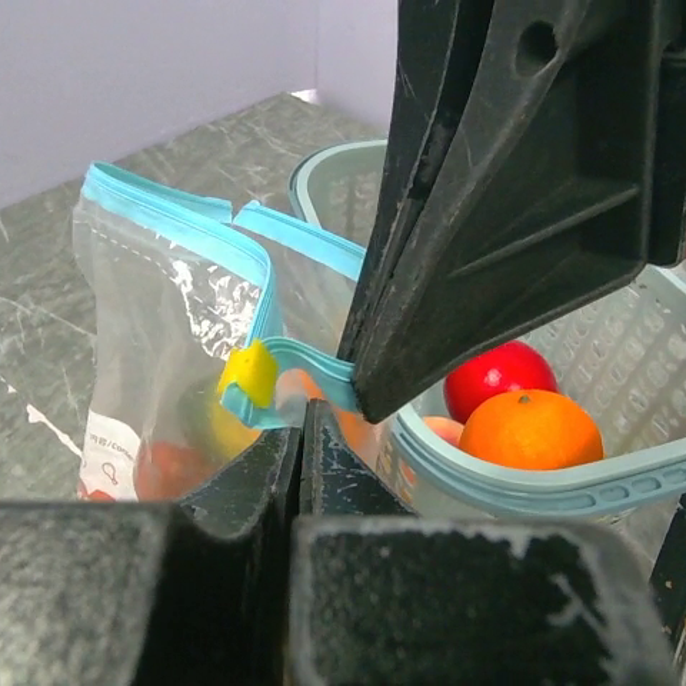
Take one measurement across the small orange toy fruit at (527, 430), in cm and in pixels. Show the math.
Real size ≈ 6.8 cm
Endpoints: (465, 430), (598, 430)
Apparent size = 598 − 465 = 133 px
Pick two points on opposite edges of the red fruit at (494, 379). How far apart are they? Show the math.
Real size ≈ 7.4 cm
Endpoints: (445, 396), (546, 361)
Apparent size = √((546 − 445)² + (396 − 361)²) = 107 px
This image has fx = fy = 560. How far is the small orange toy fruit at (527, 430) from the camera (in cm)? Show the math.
Distance = focal length × real size ÷ apparent size = 560 × 6.8 ÷ 133 = 28.6 cm
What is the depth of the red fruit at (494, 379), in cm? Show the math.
Distance = focal length × real size ÷ apparent size = 560 × 7.4 ÷ 107 = 38.7 cm
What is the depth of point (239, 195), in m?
0.667
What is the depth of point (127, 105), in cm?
68.3
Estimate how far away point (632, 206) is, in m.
0.128
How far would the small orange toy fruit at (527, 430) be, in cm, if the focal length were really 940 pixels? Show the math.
Distance = focal length × real size ÷ apparent size = 940 × 6.8 ÷ 133 = 48.1 cm
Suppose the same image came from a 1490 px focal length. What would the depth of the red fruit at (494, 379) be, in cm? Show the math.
Distance = focal length × real size ÷ apparent size = 1490 × 7.4 ÷ 107 = 103.0 cm
